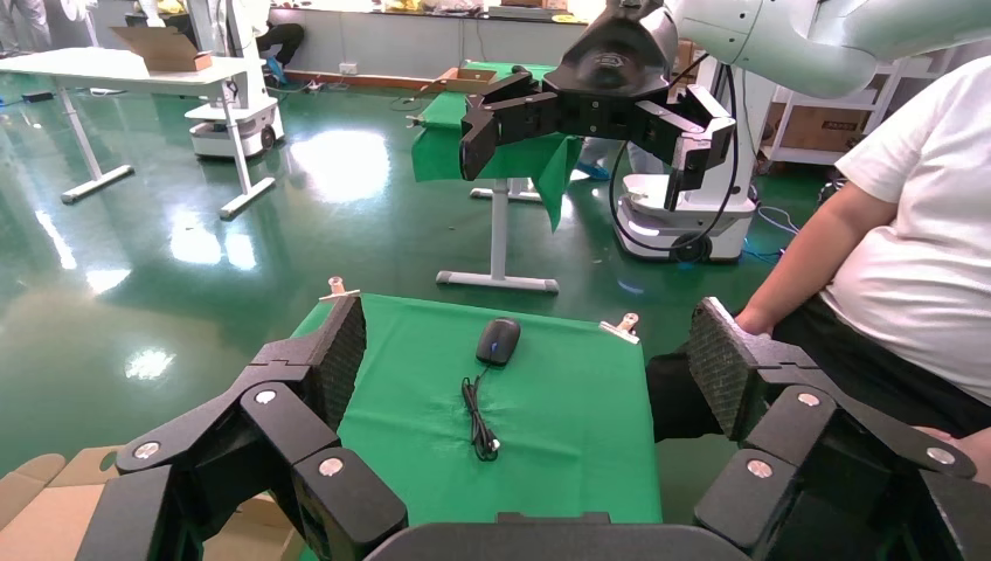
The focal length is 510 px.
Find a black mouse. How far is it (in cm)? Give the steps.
Location: (499, 340)
Edges: (480, 335), (516, 347)
Size in pixels = sqrt((516 - 480)^2 + (347 - 335)^2) = 38 px
Real size: about 6.1 cm
Distance = focal length * real size / size in pixels = 510 * 6.1 / 38 = 81.9 cm
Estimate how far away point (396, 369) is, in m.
0.79
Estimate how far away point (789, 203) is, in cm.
327.1
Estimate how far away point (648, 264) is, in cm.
259.0
